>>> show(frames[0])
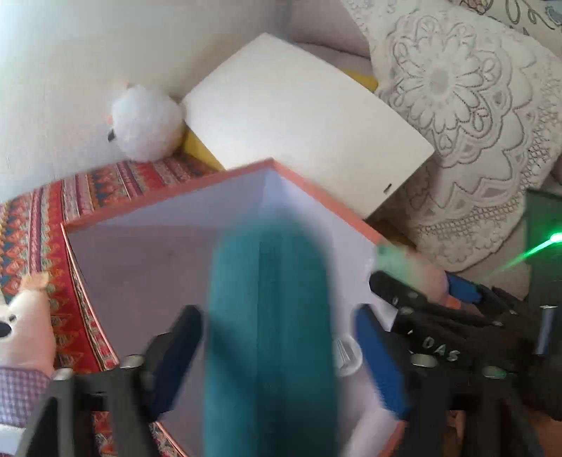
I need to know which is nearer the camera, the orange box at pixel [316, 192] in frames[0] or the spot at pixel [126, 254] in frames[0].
The spot at pixel [126, 254] in frames[0].
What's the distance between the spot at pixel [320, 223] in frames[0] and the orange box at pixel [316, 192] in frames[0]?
Around 5.3 centimeters.
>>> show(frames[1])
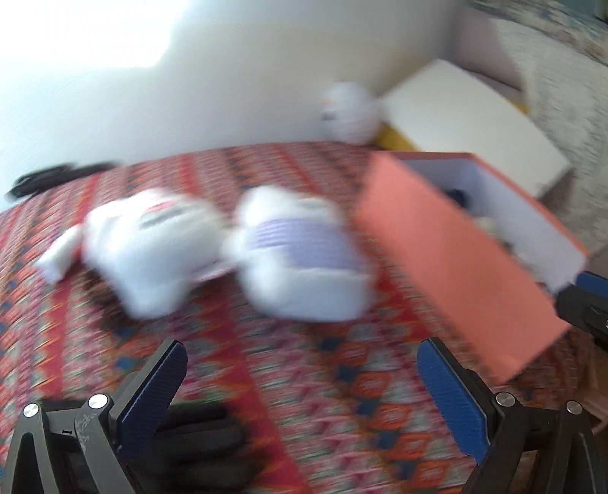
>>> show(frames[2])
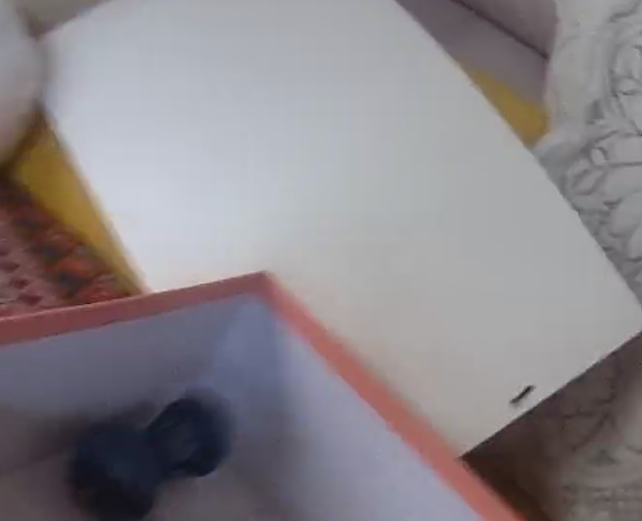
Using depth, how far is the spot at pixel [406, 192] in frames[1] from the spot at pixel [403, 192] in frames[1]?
Around 0.6 centimeters.
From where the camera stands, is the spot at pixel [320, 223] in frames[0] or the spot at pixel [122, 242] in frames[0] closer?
The spot at pixel [122, 242] in frames[0].
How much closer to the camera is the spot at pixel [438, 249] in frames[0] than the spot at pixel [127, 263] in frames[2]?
12.0 centimeters.
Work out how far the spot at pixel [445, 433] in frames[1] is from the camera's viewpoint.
Around 18.6 centimeters.
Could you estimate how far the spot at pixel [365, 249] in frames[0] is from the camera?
Around 32.0 centimeters.
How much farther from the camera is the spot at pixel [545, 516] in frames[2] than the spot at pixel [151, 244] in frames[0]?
26.4 centimeters.
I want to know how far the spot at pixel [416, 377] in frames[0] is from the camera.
Around 5.4 centimeters.
